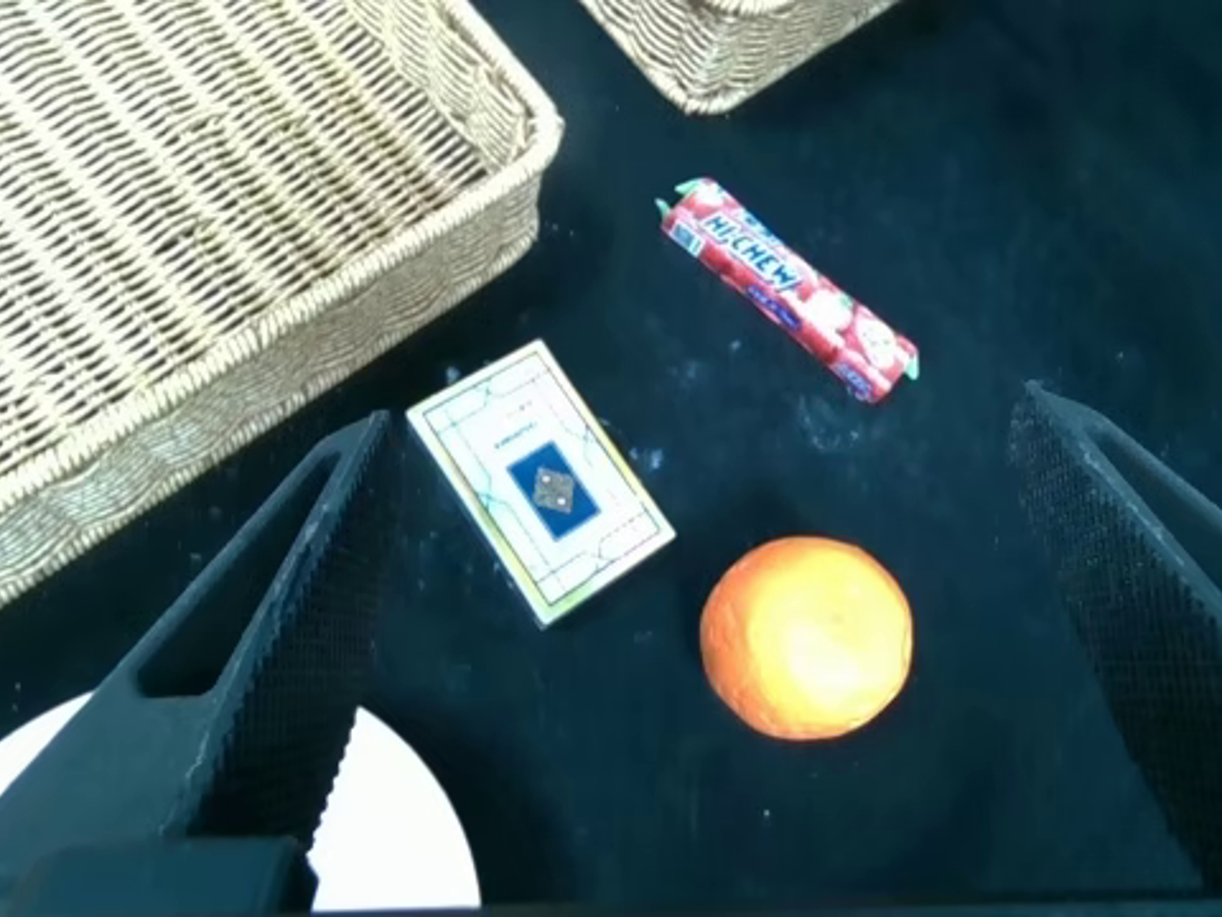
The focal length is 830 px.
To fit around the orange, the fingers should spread 7 centimetres.
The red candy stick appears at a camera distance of 35 centimetres.
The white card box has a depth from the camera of 31 centimetres.
